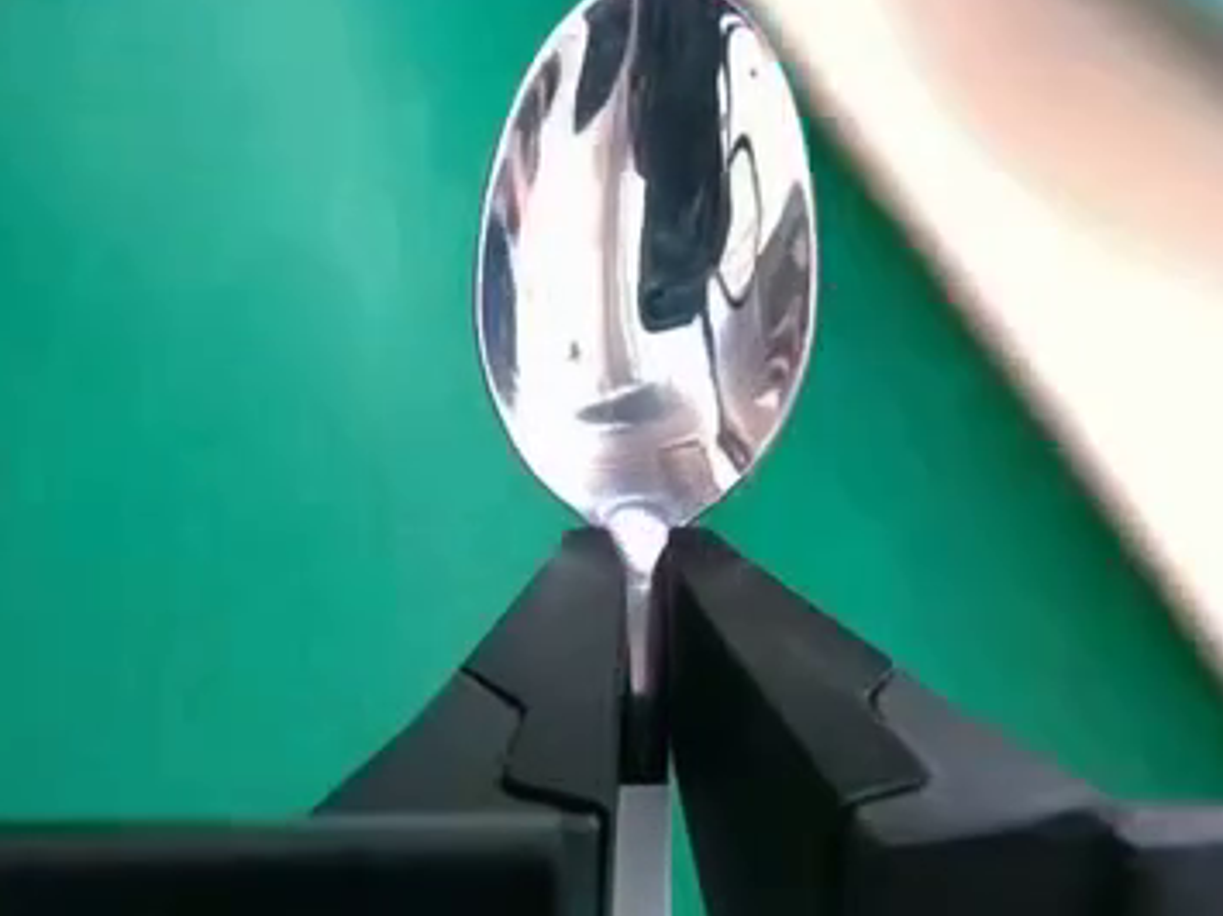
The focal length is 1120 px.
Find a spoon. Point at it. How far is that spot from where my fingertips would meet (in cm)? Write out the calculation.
Where the fingertips would meet: at (669, 596), depth: about 10.9 cm
Spoon: at (649, 194), depth: about 11.0 cm
Forward = object depth - fingertip depth = 11.0 - 10.9 = 0.1 cm
Right of the fingertips: about -0.2 cm
Down from the fingertips: about -3.9 cm
Straight-line distance = sqrt(forward^2 + right^2 + down^2) = sqrt(0.1^2 + (-0.2)^2 + (-3.9)^2) = 3.9 cm
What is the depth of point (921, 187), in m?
0.209
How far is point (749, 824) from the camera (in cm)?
7.7
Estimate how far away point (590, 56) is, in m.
0.111
